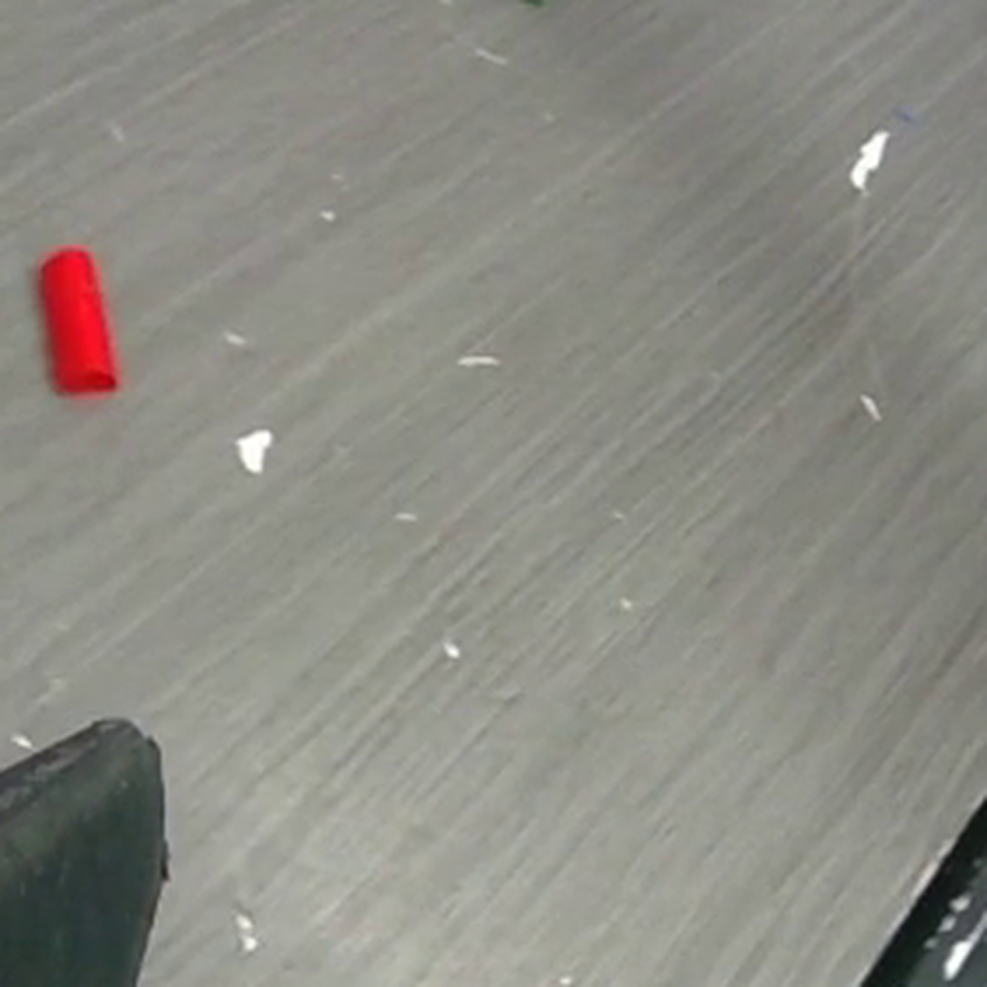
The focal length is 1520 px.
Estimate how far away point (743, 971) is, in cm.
35.5
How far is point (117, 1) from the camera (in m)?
0.358
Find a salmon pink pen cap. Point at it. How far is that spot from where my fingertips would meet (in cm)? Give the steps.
Where the fingertips would meet: pixel (607, 765), depth ≈ 14.9 cm
Salmon pink pen cap: pixel (82, 355), depth ≈ 31.7 cm
Ahead = object depth − fingertip depth = 31.7 − 14.9 = 16.8 cm
Right of the fingertips ≈ -11.3 cm
Down from the fingertips ≈ -6.6 cm
Total distance = √(ahead² + right² + down²) = √(16.8² + (-11.3)² + (-6.6)²) = 21.3 cm
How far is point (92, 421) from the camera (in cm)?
32.1
